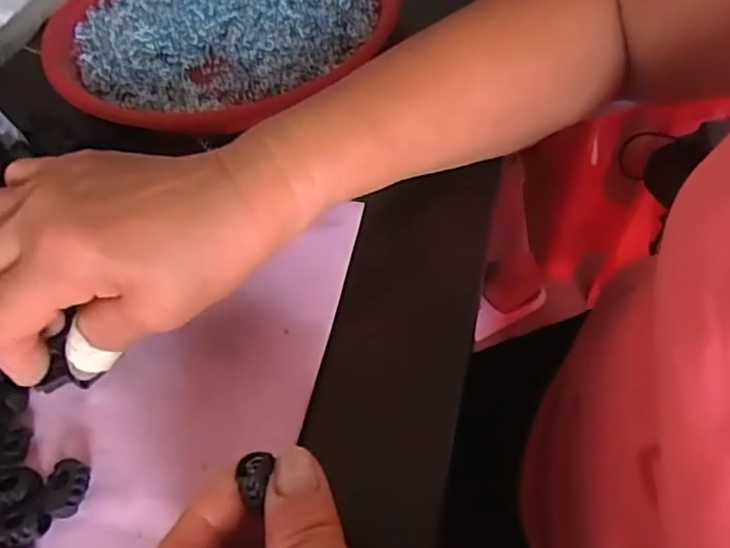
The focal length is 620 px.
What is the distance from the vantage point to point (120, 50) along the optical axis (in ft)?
1.447

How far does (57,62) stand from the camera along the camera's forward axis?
1.398 feet

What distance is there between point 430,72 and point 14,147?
0.254 metres

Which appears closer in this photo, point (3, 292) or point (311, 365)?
point (3, 292)

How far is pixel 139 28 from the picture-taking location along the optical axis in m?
0.439

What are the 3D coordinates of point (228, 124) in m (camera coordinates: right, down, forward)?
(-0.081, -0.093, 0.395)

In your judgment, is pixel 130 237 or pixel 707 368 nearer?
pixel 707 368

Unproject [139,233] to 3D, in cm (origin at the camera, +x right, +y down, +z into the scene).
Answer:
(-8.1, -1.6, 24.5)

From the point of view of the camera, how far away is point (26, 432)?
30.1 cm

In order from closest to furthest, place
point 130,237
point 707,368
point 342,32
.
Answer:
point 707,368
point 130,237
point 342,32

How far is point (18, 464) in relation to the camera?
11.55 inches

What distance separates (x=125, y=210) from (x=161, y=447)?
109 millimetres

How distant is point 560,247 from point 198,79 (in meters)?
0.859

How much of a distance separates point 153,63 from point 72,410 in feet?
0.794

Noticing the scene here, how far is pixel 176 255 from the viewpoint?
0.823 feet

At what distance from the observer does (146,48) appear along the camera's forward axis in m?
0.437

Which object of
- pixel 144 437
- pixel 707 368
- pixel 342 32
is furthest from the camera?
pixel 342 32

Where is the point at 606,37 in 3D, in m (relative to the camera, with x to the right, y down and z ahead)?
(0.124, -0.121, 0.296)

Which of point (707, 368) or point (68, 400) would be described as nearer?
point (707, 368)

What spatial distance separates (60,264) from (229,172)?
2.74 inches

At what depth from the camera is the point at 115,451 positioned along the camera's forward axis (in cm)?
29.2

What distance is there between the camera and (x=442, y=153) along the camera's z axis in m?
0.312

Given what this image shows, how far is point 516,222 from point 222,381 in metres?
0.845
